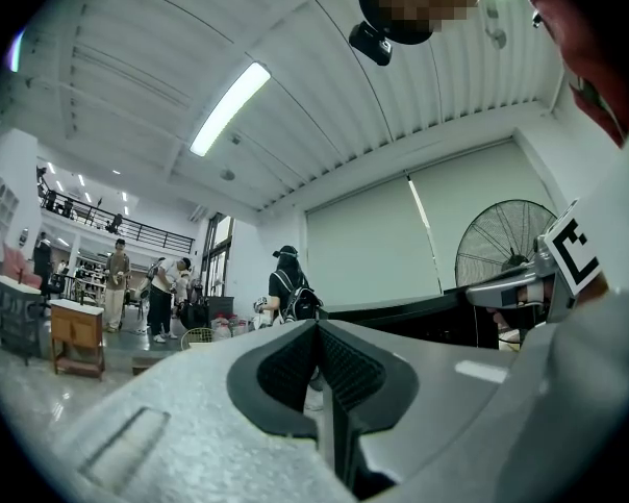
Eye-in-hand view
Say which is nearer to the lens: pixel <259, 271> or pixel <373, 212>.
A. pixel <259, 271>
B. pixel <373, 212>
B
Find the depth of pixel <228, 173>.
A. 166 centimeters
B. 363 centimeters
A
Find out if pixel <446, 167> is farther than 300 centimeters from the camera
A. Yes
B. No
B
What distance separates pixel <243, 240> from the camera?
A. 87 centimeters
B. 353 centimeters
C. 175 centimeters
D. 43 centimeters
B
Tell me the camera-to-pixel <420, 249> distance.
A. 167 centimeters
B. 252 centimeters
A
